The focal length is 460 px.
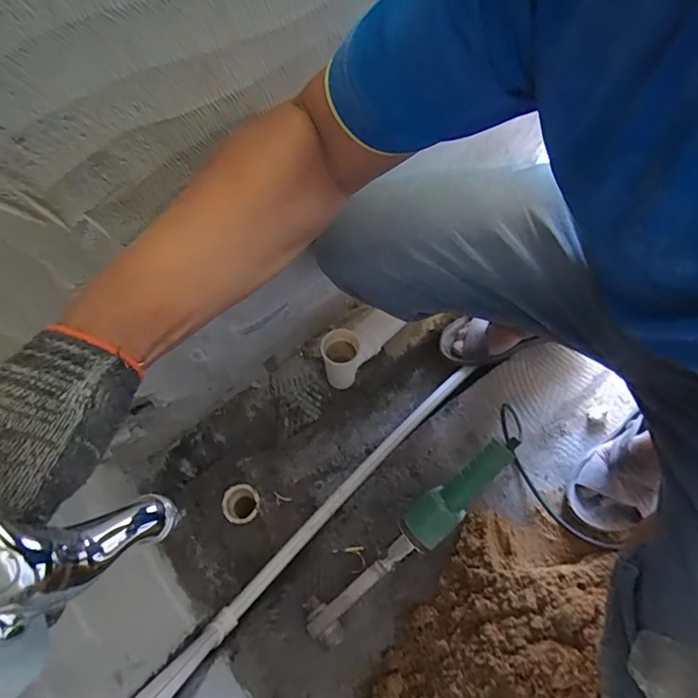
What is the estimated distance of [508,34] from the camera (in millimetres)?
218

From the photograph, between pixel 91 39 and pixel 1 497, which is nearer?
pixel 1 497

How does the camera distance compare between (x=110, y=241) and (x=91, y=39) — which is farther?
(x=110, y=241)

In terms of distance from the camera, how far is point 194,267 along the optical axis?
10.33 inches

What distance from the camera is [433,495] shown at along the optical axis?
57.4 centimetres

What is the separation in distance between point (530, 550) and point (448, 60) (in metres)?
0.622

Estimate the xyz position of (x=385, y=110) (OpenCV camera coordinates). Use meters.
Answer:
(0.022, -0.141, 0.270)

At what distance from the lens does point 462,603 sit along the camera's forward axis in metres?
0.599

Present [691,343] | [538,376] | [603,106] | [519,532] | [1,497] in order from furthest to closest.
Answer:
[538,376] → [519,532] → [691,343] → [603,106] → [1,497]

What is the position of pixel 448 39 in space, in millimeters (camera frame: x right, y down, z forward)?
(51, -157, 232)

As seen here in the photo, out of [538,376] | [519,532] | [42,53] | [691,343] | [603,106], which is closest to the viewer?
[603,106]

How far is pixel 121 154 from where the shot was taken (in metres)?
0.309

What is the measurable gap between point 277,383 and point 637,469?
0.547m

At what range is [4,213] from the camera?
0.284m

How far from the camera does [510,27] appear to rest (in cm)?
21.6

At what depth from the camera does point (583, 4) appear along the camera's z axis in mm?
191

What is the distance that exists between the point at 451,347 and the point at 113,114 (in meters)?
0.619

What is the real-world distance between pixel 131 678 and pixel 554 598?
48.8 centimetres

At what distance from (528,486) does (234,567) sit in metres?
0.452

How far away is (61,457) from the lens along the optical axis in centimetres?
18.6

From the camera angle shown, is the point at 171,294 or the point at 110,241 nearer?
the point at 171,294

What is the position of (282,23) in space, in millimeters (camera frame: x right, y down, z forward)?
(-45, -221, 312)

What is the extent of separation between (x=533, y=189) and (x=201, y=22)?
1.070 feet
